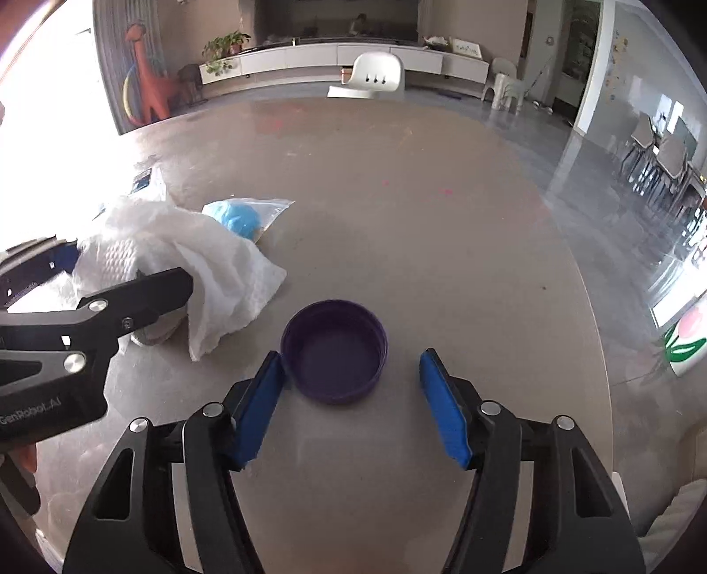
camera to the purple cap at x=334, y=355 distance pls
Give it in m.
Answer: Estimated at 0.12 meters.
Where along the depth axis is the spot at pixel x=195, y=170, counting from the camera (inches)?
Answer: That's 9 inches.
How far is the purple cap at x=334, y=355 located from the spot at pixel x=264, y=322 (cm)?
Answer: Roughly 4 centimeters in a straight line.
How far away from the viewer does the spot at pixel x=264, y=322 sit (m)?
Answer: About 0.14 meters.
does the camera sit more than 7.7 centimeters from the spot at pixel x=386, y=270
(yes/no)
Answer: Yes.
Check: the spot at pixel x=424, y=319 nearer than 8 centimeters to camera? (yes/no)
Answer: No.
